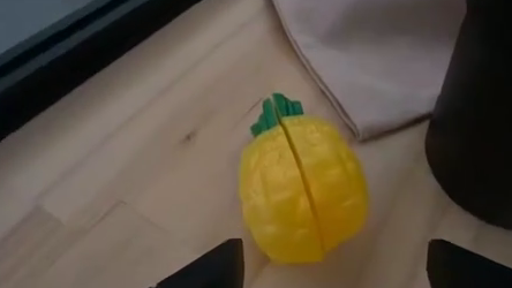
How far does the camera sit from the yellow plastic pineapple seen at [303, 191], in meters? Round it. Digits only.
0.12
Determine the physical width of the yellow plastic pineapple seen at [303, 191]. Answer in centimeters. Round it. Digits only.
5
